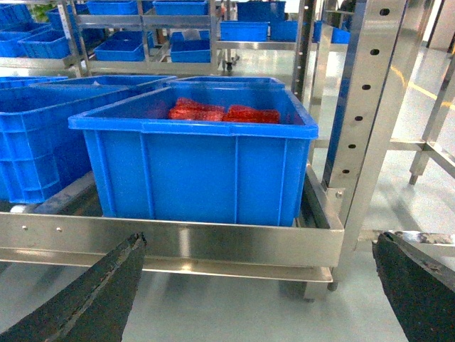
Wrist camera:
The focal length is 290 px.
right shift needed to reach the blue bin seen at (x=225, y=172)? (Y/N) N
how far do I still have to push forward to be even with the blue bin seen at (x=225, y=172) Approx. 28.1 cm
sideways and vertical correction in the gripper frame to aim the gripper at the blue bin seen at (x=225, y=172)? Left 2.3 cm, then down 12.8 cm
